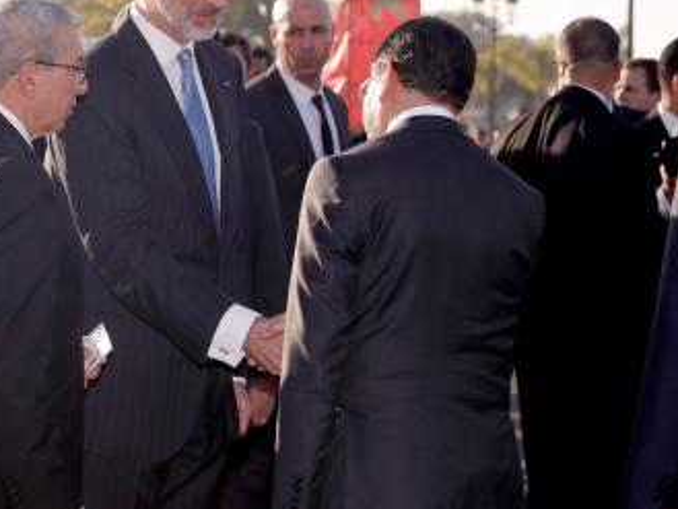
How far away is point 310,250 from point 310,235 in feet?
0.10

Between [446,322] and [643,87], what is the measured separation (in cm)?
671

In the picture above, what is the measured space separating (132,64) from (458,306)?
1190 mm

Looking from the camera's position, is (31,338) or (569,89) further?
(569,89)

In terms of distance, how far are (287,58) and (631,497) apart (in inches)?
144

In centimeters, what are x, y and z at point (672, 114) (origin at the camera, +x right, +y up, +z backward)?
(140, 59, -849)

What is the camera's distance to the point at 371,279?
13.7 ft

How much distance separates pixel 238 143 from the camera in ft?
17.0

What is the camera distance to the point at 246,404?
5178 millimetres

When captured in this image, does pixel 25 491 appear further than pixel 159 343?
No

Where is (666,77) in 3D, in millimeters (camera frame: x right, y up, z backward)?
(1346, 728, -8329)

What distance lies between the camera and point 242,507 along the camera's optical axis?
24.1ft

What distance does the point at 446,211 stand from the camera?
13.7 ft

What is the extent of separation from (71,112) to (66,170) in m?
0.19

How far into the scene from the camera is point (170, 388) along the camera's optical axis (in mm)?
4883

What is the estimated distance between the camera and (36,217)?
4038mm

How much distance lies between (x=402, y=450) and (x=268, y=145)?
132 inches

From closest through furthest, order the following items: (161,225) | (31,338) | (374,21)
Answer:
1. (31,338)
2. (161,225)
3. (374,21)

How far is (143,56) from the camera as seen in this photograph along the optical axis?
4.93 meters

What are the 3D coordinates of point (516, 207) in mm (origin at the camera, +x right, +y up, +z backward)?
(373, 100, -4251)

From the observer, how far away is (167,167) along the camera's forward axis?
4.88m

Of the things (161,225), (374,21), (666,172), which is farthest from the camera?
(374,21)

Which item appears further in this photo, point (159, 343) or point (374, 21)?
point (374, 21)
